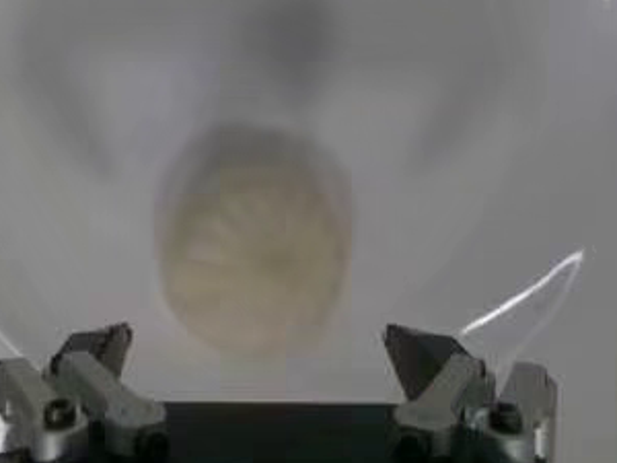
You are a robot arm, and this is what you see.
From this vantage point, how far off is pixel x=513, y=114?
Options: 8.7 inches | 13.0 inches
13.0 inches
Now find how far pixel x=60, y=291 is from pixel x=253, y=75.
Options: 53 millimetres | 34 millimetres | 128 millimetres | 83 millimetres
128 millimetres
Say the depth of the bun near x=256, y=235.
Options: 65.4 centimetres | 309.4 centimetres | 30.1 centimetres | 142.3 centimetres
30.1 centimetres
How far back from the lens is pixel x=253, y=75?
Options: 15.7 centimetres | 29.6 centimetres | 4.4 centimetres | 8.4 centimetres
29.6 centimetres
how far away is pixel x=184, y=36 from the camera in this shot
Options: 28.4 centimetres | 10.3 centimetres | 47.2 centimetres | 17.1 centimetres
28.4 centimetres
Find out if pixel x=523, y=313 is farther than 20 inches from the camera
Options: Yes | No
No
